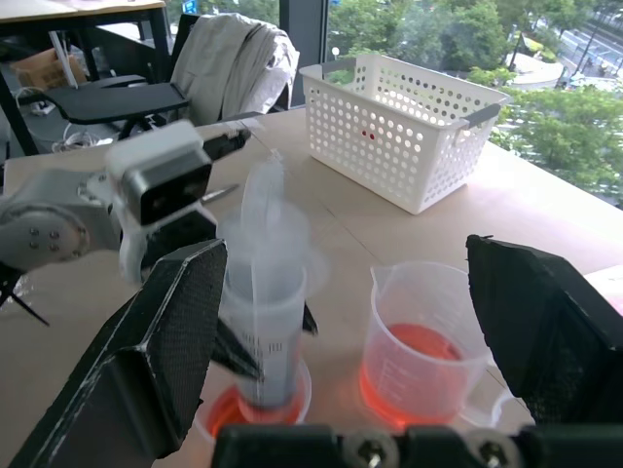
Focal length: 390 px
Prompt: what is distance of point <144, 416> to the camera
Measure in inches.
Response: Approximately 2.5 inches.

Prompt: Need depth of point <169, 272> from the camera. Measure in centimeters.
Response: That's 7.4 centimeters.

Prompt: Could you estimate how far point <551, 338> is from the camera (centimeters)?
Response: Point <551, 338> sits about 6.7 centimeters away.

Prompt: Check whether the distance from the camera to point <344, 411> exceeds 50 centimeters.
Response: No

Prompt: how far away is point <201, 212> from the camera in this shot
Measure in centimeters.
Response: Its depth is about 23.2 centimeters.

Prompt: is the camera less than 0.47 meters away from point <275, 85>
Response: No

